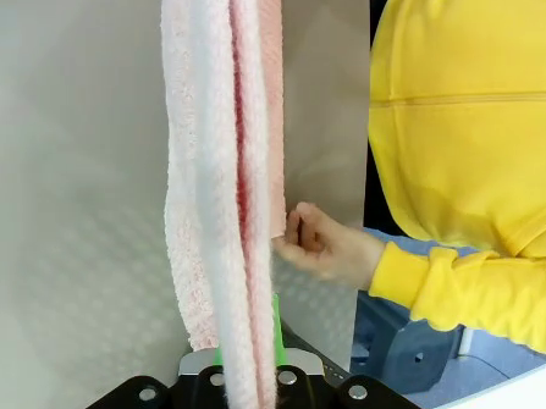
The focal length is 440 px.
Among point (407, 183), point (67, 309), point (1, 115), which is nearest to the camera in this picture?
point (1, 115)

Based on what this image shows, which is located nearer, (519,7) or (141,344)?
(519,7)

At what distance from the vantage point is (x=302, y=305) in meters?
0.564

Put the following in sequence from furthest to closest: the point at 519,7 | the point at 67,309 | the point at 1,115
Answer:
the point at 67,309 → the point at 1,115 → the point at 519,7

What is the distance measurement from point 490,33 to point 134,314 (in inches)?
19.78

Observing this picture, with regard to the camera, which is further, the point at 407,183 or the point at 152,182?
the point at 407,183

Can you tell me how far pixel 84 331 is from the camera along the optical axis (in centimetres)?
47.4

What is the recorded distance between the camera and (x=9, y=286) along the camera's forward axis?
436 mm

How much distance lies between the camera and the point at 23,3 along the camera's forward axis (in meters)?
0.391

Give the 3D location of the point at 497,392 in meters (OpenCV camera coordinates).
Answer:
(0.466, 0.376, 0.766)

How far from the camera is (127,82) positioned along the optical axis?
17.57 inches

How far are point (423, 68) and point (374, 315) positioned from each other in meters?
0.993

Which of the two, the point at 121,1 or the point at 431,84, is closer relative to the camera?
the point at 121,1

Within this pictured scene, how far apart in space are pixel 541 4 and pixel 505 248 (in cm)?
26.6

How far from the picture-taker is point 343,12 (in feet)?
1.685

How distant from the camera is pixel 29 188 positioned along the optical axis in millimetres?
429

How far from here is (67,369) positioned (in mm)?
475

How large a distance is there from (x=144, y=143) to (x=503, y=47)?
0.393 m

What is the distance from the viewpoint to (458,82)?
0.440 meters

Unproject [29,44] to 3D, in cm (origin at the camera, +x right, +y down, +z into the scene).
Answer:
(-25.7, -17.4, 40.3)

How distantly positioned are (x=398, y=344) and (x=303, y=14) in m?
1.057

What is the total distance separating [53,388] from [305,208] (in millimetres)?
385

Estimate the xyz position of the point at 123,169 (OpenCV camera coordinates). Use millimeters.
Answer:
(-161, -39, 460)
